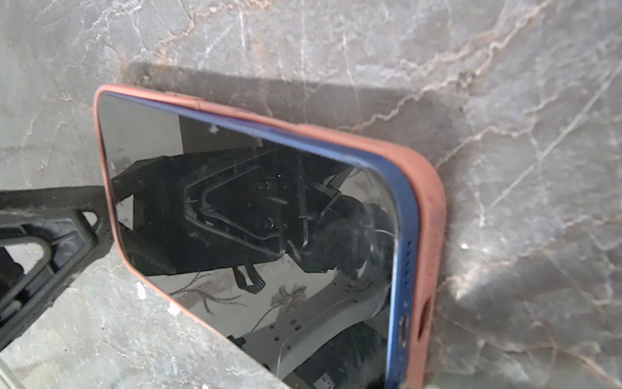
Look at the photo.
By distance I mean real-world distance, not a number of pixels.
[request] How far off is the spot at pixel column 165, row 100 from the spot at pixel column 111, row 41?
[reply] 6.0 cm.
[request] Estimate depth: the spot at pixel column 157, row 256.
[reply] 16.6 cm.
[request] If you stretched a string from the spot at pixel column 575, row 307 straight to the spot at pixel column 157, row 256, how long would it be?
[reply] 14.7 cm.
[request] How far is the spot at pixel column 111, row 41 beyond the spot at pixel column 165, row 100 as seen from the camera?
[reply] 4.0 cm.
[request] Between the spot at pixel column 173, row 211 and the spot at pixel column 128, row 313, what's the distance?
[reply] 11.1 cm.
[request] What's the distance from my viewpoint to the spot at pixel column 570, row 14?
[reply] 6.2 cm.
[request] How far does the camera sit from the spot at pixel column 575, row 307?
[reply] 7.1 cm.
